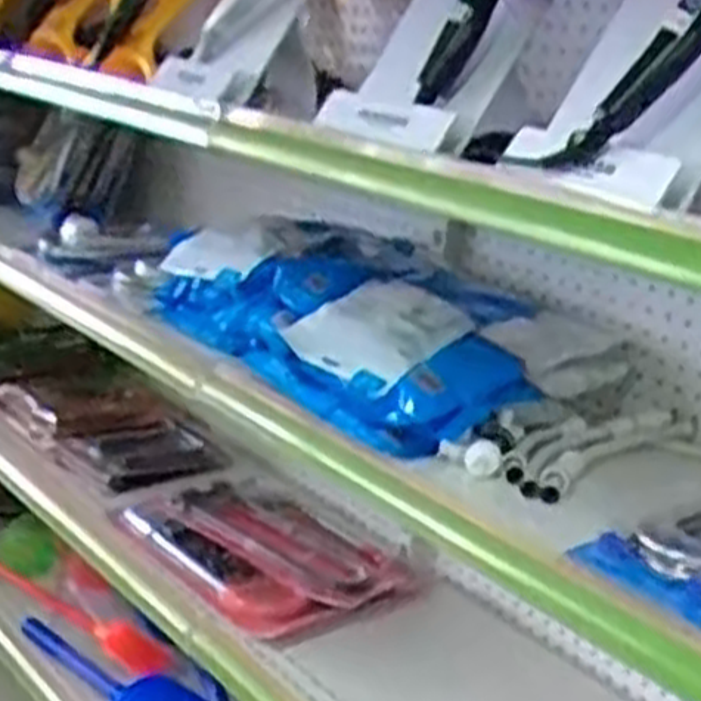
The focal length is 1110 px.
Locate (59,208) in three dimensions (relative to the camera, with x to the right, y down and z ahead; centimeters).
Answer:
(-59.3, -28.9, 229.1)

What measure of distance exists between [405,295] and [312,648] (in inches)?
20.63

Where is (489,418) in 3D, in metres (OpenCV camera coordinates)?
(0.145, 0.071, 1.156)

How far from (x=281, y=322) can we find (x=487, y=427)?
0.955 feet

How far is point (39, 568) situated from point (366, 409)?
4.504ft

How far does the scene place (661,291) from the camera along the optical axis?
1231 mm

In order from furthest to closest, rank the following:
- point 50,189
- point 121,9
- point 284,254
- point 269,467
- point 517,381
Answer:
point 50,189 → point 269,467 → point 121,9 → point 284,254 → point 517,381

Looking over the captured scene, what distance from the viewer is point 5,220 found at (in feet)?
8.353

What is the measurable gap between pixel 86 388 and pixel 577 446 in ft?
5.107

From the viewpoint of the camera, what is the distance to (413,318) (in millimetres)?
1249

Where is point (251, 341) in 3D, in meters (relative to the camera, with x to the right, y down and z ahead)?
(-0.116, -0.010, 1.309)

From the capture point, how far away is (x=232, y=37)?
54.33 inches

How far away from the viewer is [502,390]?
121.3 cm

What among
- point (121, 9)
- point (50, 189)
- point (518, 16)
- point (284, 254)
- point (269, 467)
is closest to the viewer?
point (518, 16)

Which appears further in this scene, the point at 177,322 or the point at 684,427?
the point at 177,322

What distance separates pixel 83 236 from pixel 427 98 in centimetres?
93.7

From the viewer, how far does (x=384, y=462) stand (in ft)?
3.662

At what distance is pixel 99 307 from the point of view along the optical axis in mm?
1932

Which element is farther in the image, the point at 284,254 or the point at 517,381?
the point at 284,254

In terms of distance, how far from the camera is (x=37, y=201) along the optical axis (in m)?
2.286

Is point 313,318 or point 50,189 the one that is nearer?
point 313,318

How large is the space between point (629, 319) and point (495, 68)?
0.353 m

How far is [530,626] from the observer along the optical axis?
152.0 centimetres
